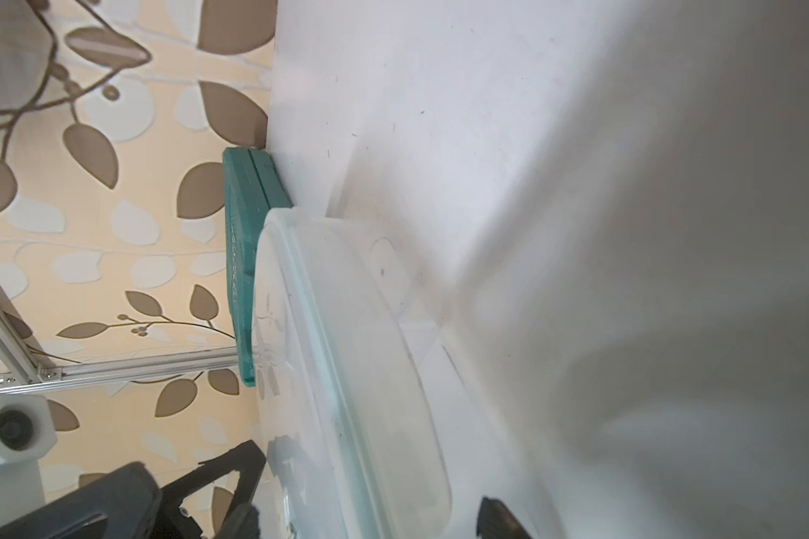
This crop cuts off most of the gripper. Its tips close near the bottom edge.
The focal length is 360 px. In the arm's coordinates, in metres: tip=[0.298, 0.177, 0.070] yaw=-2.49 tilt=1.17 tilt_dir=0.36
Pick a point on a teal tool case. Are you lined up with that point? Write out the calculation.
Teal tool case: at (255, 193)
Spot straight below the gripper: (381, 521)
Offset right in the image ≈ -0.337 m
Offset up in the image ≈ 0.114 m
Image right, in the arm's axes = (cos(yaw), sin(yaw)) = (cos(-2.49), sin(-2.49)) = (-0.795, -0.606)
Image up, in the arm's axes = (-sin(yaw), cos(yaw)) = (0.606, -0.795)
Move = offset right × image right + offset up × image up = -0.337 × (-0.795, -0.606) + 0.114 × (0.606, -0.795) = (0.337, 0.114) m
Target = tip + move = (0.298, 0.177) + (0.337, 0.114) = (0.635, 0.291) m
Distance to move = √(0.337² + 0.114²) = 0.356 m
Lined up (within 0.02 m)? 0.356 ≥ 0.02, so no
